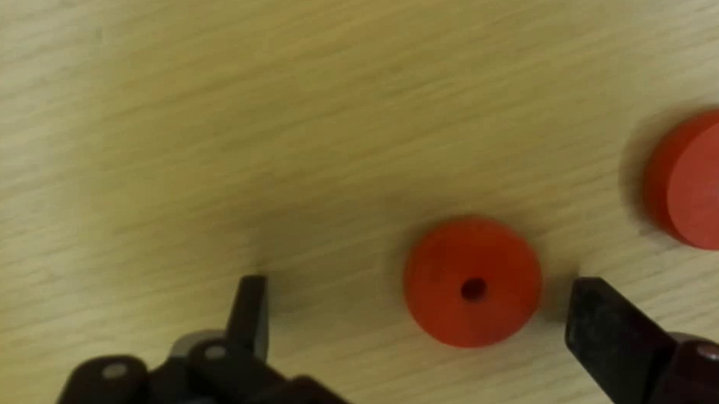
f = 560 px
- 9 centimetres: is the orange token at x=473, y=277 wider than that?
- no
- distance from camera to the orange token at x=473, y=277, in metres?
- 0.152 metres
